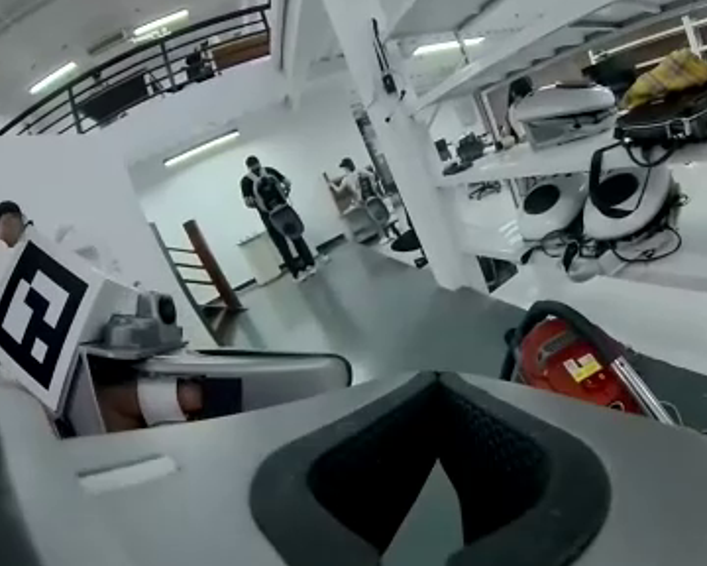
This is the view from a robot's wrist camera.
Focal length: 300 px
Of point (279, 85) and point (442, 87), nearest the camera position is point (442, 87).
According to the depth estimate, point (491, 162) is 119 cm from the camera.
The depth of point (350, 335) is 204 cm.
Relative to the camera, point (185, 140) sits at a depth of 393 cm.
